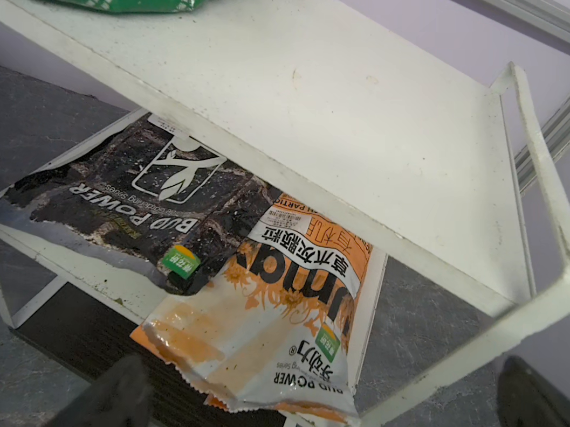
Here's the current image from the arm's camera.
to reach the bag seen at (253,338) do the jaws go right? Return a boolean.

False

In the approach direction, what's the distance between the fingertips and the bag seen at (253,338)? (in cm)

9.8 cm.

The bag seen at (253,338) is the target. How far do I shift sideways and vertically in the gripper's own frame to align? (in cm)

Left by 4.3 cm, then down by 10.1 cm.

